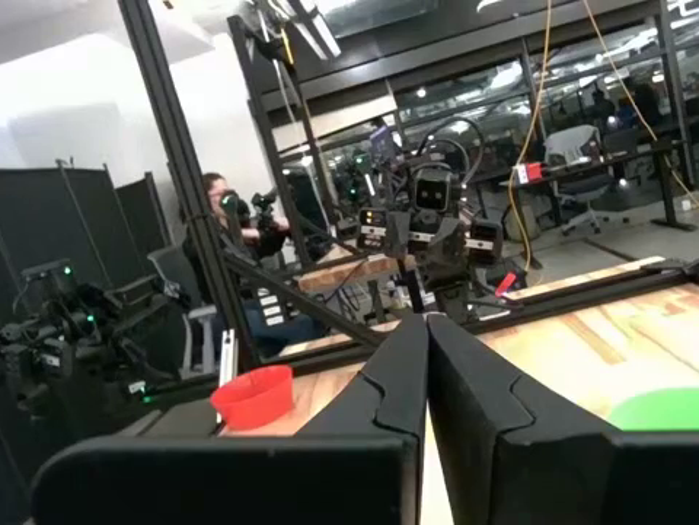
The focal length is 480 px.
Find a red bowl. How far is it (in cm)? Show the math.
Pixel: (252, 409)
Opposite edges: (219, 412), (291, 385)
Size in the image = sqrt((291 - 219)^2 + (412 - 385)^2) = 77 px
Physical size: about 10.1 cm
Depth = focal length * physical size / size in the image = 480 * 10.1 / 77 = 63.0 cm
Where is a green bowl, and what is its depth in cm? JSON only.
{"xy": [679, 401], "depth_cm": 38.5}
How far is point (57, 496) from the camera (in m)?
0.03
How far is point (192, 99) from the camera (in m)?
3.67
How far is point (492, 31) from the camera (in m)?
3.93
